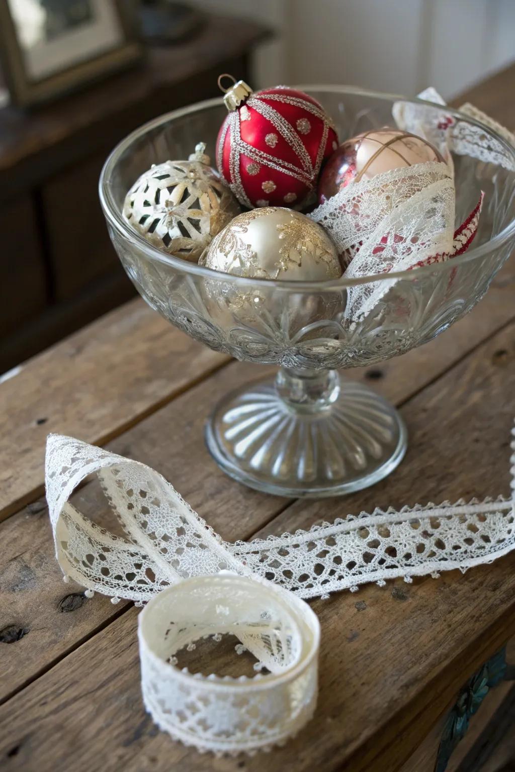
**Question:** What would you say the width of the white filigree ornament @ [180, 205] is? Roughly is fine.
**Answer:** 50 millimetres

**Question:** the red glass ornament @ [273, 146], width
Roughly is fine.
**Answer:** 57 millimetres

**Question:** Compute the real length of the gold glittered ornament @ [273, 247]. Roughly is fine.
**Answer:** 57 millimetres

